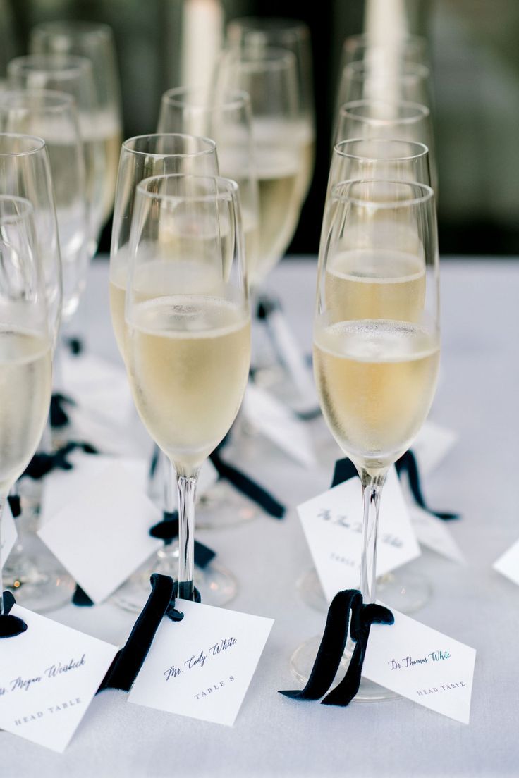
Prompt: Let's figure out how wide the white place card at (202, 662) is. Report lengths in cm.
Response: 5.1cm.

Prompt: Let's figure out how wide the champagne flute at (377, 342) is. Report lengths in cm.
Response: 5.1cm.

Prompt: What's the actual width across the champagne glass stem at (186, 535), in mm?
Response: 7mm.

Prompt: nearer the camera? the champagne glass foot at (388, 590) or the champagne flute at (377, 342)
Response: The champagne flute.

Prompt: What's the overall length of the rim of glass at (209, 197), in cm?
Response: 4.2cm.

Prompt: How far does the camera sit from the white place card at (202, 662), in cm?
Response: 67.2cm.

